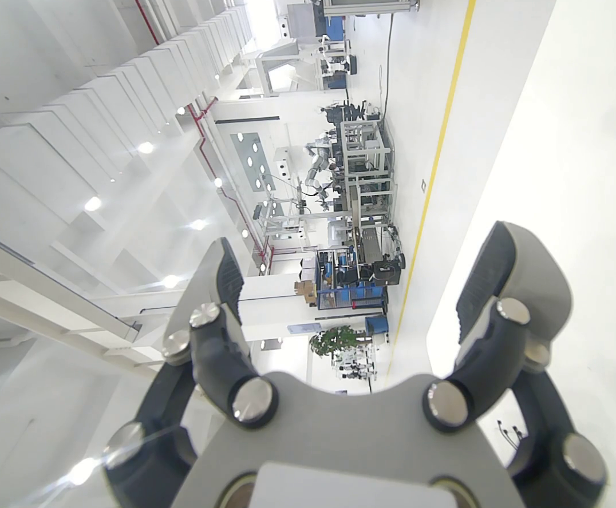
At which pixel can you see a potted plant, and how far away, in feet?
(336, 337), 18.7 feet

